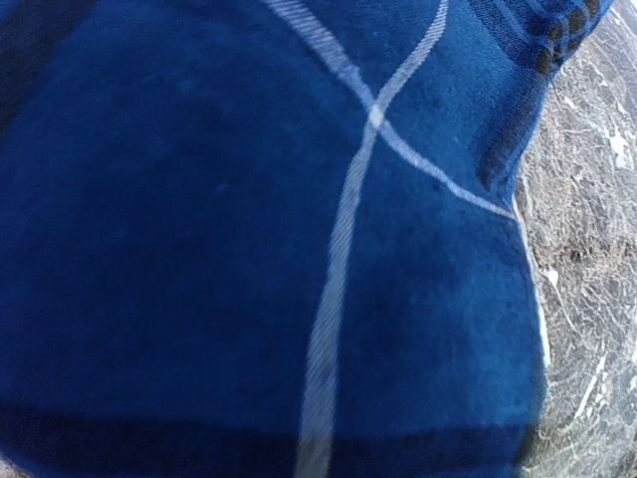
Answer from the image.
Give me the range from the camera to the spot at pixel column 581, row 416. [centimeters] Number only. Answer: 13.1
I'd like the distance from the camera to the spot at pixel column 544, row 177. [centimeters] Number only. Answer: 12.5
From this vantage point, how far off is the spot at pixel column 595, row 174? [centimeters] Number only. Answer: 13.6
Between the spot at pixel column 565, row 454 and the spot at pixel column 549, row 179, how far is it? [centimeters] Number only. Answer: 15.4
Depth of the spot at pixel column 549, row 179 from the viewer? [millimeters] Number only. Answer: 126
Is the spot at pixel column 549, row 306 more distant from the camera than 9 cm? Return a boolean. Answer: True
